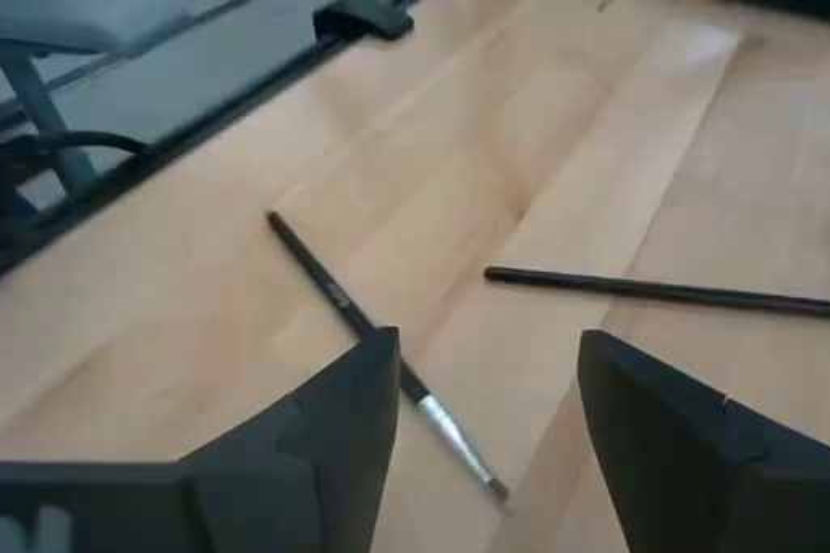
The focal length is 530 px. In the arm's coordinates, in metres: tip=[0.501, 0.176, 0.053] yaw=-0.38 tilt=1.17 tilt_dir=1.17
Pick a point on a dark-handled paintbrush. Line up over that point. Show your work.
Dark-handled paintbrush: pixel (440, 419)
Going straight down, the gripper lands at: (480, 493)
Gap right in the picture ≈ -0.011 m
Gap up in the picture ≈ 0.022 m
Picture right, in the arm's axes = (cos(yaw), sin(yaw)) = (cos(-0.38), sin(-0.38)) = (0.929, -0.371)
Picture up, in the arm's axes = (-sin(yaw), cos(yaw)) = (0.371, 0.929)
Move = gap right × picture right + gap up × picture up = -0.011 × (0.929, -0.371) + 0.022 × (0.371, 0.929) = (-0.002, 0.025) m
Goal = tip + move = (0.501, 0.176) + (-0.002, 0.025) = (0.499, 0.201) m
Distance to move = √((-0.002)² + 0.025²) = 0.025 m
Lined up before the move (within 0.02 m)? 0.025 ≥ 0.02, so no
